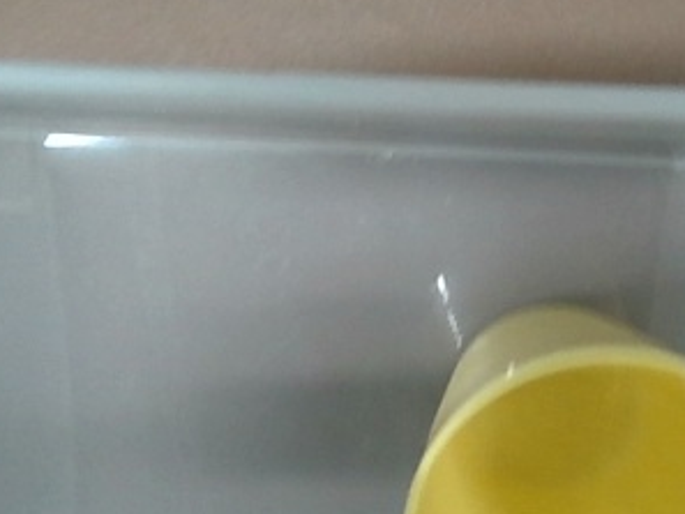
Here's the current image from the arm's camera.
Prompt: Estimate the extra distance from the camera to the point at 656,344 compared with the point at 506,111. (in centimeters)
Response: 9.1 cm

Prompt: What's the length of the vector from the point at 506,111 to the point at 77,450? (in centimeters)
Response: 17.5 cm

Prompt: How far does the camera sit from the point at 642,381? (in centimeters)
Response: 24.0 cm

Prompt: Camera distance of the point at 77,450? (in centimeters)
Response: 26.8 cm

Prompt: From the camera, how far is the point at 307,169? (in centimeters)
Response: 24.8 cm

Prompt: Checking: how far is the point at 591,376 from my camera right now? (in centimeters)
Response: 24.3 cm

